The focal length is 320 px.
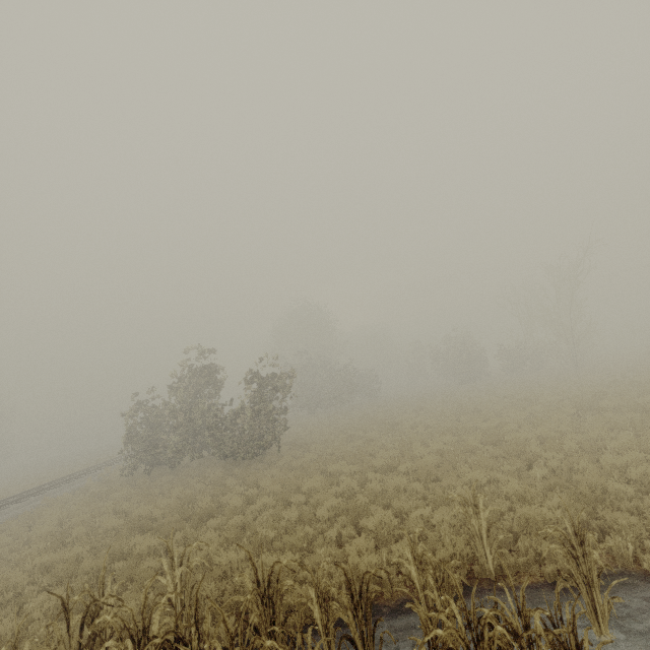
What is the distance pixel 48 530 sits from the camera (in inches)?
464

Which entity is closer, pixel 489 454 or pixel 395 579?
pixel 395 579

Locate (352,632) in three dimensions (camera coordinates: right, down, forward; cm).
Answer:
(33, 366, 388)

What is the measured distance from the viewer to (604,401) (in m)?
13.8

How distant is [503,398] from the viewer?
70.2 feet

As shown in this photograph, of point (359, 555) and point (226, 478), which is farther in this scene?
point (226, 478)

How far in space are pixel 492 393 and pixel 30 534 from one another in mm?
27541

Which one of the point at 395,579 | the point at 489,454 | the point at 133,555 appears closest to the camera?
the point at 395,579

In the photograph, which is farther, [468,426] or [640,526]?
[468,426]

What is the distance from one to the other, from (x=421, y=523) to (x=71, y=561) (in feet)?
28.5

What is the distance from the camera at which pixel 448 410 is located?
21.2 meters

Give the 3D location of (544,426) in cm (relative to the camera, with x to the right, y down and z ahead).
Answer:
(828, 381, 1224)

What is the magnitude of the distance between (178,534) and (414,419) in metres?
14.3

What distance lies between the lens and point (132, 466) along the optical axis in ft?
61.3

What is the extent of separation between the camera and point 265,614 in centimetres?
410

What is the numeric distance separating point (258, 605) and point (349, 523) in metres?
4.32

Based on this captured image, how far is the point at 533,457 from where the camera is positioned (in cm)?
1009

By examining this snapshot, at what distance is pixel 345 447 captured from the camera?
15484 mm

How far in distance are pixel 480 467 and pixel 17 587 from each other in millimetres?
12366

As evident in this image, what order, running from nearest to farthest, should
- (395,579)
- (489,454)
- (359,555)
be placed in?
(395,579) < (359,555) < (489,454)

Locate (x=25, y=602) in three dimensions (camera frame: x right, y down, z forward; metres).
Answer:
(-6.74, 6.26, 7.32)

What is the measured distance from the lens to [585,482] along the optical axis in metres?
7.04
